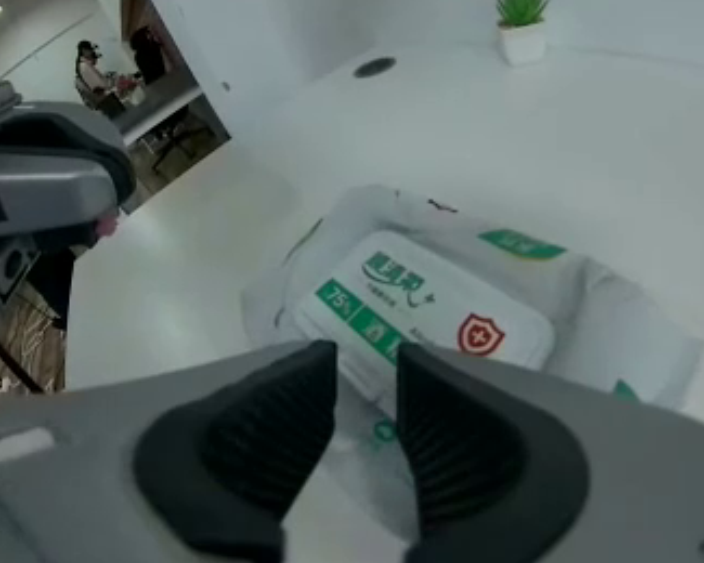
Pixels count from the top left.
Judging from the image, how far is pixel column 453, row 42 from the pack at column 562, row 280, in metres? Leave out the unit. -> 0.418
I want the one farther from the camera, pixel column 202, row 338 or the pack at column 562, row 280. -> pixel column 202, row 338
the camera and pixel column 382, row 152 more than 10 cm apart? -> Yes.
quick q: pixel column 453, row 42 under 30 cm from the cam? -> No.
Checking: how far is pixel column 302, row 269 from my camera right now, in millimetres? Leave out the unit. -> 171
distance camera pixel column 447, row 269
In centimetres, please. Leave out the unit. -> 14.3
